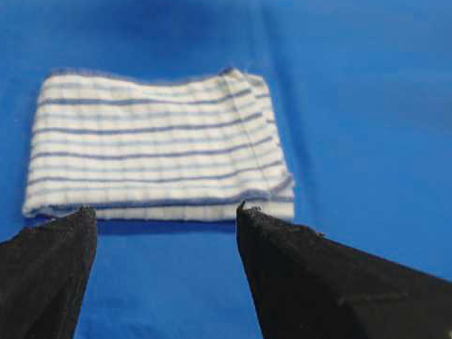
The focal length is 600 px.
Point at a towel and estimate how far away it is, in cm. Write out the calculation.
Location: (157, 147)
Edges: (31, 145), (281, 145)
Size in pixels = 281 − 31 = 250 px
Real size ≈ 18.3 cm
Depth = focal length × real size / size in pixels = 600 × 18.3 / 250 = 43.9 cm
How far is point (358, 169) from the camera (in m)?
0.44
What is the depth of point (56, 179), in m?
0.41
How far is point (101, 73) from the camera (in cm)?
48.5
